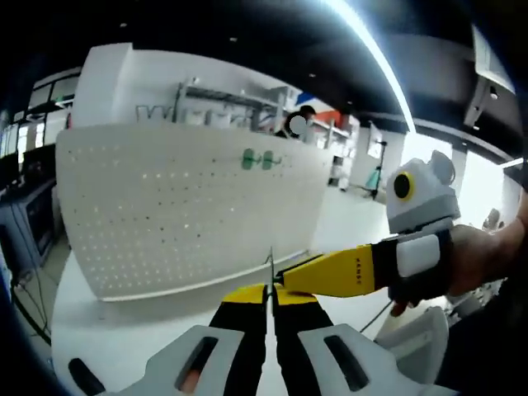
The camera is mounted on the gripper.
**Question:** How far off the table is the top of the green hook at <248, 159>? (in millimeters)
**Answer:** 332

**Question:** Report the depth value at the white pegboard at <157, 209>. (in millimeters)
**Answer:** 273

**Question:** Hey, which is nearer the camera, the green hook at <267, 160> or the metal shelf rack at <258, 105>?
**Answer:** green hook

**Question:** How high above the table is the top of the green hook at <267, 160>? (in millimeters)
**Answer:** 331

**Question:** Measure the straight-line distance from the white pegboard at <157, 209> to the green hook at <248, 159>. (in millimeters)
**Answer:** 205

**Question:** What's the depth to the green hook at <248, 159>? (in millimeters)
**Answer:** 357

